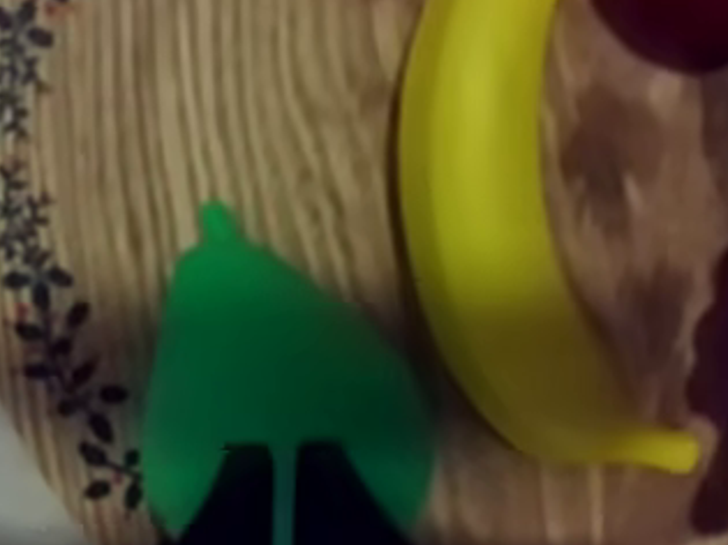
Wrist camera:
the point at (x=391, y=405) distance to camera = 205 mm
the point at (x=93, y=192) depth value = 237 mm
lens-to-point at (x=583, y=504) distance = 243 mm
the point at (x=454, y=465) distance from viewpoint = 245 mm
